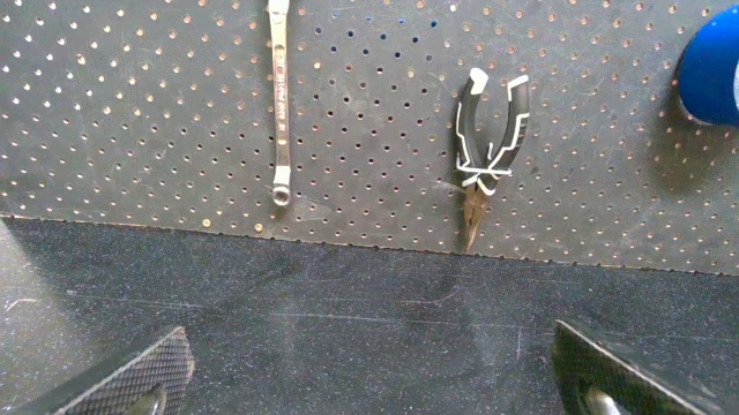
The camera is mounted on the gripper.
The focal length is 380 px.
Give me the depth of pixel 163,379. -> ~8.9 centimetres
What distance is pixel 450,44 from the camera at? -> ~29.8 centimetres
i need the depth for pixel 54,122 -> ~33.2 centimetres
